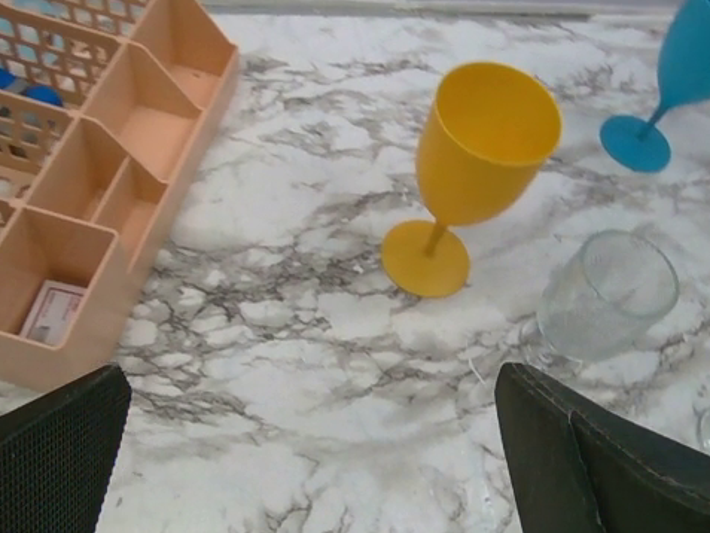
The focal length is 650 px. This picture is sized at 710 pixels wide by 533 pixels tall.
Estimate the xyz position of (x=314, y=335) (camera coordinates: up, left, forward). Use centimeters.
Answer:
(-5.2, 3.0, 47.7)

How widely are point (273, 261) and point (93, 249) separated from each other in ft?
0.461

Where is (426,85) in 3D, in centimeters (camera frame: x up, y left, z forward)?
(17.7, -7.0, 64.3)

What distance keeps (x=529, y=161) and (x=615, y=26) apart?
481 millimetres

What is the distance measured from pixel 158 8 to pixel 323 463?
0.373 meters

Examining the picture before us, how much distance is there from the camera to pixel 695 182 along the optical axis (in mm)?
639

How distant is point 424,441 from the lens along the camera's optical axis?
449mm

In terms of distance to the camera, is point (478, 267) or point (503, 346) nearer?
point (503, 346)

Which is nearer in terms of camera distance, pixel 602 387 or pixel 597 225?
pixel 602 387

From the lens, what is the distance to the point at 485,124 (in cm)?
43.8

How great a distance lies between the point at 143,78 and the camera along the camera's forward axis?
1.640 ft

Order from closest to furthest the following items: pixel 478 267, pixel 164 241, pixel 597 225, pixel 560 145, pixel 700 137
pixel 164 241 → pixel 478 267 → pixel 597 225 → pixel 560 145 → pixel 700 137

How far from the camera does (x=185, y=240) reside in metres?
0.500

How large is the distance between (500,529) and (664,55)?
413mm

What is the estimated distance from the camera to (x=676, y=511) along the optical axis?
0.072m

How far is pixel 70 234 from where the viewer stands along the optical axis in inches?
15.74

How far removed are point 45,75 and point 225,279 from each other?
0.234 metres

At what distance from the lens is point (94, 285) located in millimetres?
371

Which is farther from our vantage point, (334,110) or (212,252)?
(334,110)

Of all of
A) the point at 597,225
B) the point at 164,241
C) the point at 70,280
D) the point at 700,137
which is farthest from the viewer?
the point at 700,137

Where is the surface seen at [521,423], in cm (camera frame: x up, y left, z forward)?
(-3.2, -3.4, 13.0)

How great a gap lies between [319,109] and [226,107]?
0.278ft

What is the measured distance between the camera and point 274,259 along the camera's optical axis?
505 mm
